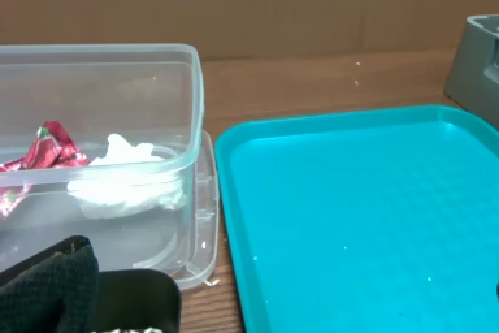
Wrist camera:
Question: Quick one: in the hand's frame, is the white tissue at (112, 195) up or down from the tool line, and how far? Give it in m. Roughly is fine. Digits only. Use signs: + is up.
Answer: -0.08

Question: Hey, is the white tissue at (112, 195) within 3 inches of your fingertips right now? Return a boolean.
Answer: false

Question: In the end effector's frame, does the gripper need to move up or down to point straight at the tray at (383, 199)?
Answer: down

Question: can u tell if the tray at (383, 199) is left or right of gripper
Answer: right

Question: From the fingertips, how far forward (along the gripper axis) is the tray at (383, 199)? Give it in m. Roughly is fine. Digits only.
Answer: 0.23

